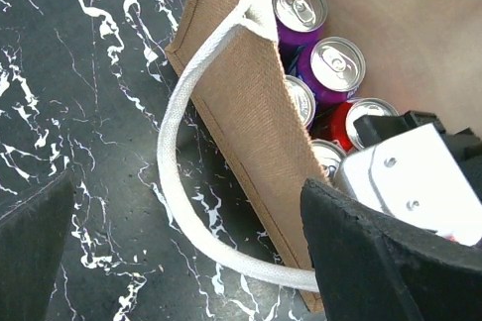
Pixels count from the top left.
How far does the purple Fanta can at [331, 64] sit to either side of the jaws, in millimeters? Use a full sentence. Seen from the wrist camera, the purple Fanta can at [331, 64] is offset from the fingertips by 132 mm to the right.
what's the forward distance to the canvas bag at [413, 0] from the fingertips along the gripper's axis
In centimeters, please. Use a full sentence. Ignoring sideways offset, the canvas bag at [413, 0] is ahead of the fingertips along the gripper's pointing direction by 21 cm.
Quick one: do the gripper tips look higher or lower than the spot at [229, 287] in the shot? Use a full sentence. In the shot, the gripper tips appear higher than the spot at [229, 287].
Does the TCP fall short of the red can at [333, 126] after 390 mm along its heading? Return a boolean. false
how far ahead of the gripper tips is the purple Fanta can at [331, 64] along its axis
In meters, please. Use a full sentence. The approach depth from the fingertips to the purple Fanta can at [331, 64] is about 0.20 m.
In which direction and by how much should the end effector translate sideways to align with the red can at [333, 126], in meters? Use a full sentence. The left/right displacement of the red can at [333, 126] relative to the tool tip is 0.13 m to the right.
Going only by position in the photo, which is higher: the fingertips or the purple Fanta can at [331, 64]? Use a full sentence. In the photo, the purple Fanta can at [331, 64] appears higher than the fingertips.
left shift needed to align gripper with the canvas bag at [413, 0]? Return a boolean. false
